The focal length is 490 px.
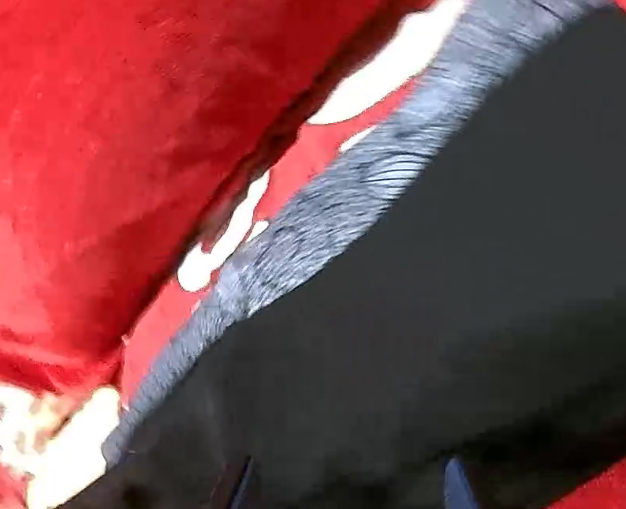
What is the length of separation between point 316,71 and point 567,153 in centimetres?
17.8

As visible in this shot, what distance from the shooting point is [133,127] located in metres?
0.270

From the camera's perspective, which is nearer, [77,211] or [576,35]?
[576,35]

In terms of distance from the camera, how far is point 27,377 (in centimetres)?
60.0

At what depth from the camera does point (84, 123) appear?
25.9 cm

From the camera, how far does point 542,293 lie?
0.507 ft

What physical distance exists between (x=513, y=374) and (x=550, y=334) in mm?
21

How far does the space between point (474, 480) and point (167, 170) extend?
276mm

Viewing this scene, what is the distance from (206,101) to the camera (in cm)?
27.2

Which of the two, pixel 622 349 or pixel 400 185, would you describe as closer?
pixel 622 349

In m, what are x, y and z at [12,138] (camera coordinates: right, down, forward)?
(-0.192, -0.083, 0.264)

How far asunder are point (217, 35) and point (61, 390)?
1.897 feet

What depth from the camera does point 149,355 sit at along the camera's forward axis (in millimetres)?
441

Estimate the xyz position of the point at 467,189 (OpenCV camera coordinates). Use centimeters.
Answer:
(6.0, -2.7, 18.4)

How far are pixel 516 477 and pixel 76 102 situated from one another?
0.943ft

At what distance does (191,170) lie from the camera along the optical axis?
0.322 meters

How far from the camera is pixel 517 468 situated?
157mm

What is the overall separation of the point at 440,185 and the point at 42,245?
295mm

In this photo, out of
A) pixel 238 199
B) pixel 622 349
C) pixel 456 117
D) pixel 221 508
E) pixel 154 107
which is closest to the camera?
pixel 221 508

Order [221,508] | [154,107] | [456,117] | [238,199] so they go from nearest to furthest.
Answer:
[221,508], [456,117], [154,107], [238,199]

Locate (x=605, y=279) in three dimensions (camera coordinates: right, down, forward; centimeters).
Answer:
(9.6, 0.5, 14.0)

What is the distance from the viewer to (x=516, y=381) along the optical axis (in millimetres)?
159
